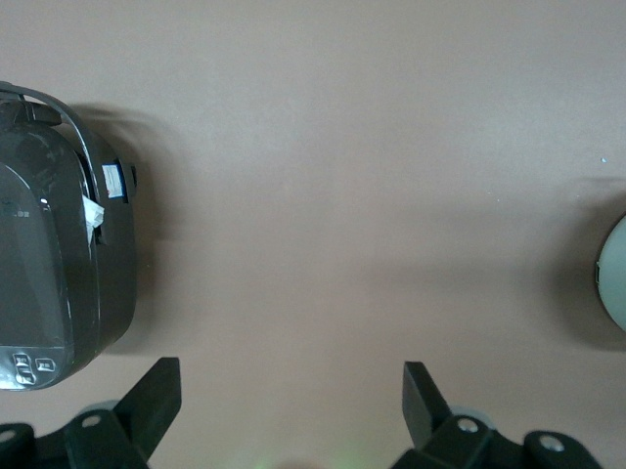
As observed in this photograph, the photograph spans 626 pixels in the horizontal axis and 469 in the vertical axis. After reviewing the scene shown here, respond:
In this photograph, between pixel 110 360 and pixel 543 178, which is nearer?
pixel 543 178

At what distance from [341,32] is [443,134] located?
8.27 inches

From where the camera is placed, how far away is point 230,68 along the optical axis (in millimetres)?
562

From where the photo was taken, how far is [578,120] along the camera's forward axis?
0.552m

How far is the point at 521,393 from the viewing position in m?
0.636

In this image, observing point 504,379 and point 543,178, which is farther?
point 504,379

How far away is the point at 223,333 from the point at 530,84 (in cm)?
61.6

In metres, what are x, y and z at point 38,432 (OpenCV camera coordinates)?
(-0.519, 0.363, 0.704)

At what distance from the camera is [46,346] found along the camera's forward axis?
463mm

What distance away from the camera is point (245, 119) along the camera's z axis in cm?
57.5

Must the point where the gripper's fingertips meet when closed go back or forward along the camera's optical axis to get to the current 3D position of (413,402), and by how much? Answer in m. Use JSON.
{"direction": "back", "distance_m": 0.025}

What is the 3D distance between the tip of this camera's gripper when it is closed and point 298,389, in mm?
532

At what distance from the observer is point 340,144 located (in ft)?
1.885

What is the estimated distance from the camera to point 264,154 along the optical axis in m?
0.584

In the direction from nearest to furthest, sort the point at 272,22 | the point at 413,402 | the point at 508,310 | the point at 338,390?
the point at 413,402 < the point at 272,22 < the point at 508,310 < the point at 338,390

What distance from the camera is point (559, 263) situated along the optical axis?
1.944 feet

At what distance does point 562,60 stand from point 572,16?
57mm

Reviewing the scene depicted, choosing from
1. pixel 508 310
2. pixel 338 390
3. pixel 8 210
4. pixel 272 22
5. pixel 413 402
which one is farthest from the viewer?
pixel 338 390

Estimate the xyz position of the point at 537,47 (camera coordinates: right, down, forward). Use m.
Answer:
(0.316, -0.273, 0.535)

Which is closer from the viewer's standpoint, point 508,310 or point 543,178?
point 543,178

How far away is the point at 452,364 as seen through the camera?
63.3 cm

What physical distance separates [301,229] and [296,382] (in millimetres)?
270

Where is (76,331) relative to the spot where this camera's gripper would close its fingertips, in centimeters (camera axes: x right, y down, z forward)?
(-28.9, 5.4, 30.5)

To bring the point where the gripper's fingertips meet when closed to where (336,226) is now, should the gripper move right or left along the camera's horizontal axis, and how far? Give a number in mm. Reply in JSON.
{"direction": "right", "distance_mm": 43}

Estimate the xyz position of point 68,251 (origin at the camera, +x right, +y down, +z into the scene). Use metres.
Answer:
(-0.295, 0.015, 0.449)

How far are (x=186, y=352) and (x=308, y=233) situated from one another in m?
0.302

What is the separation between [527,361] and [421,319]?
0.193 meters
